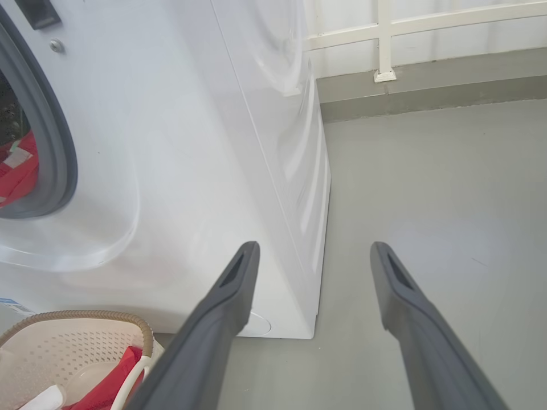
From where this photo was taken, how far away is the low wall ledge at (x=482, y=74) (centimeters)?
75.5 cm
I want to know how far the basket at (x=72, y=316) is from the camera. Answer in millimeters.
408 mm
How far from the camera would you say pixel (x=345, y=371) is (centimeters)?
36.6 cm
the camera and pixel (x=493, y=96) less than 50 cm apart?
No
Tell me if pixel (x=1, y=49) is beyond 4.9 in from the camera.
Yes
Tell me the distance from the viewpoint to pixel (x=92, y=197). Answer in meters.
0.284 m
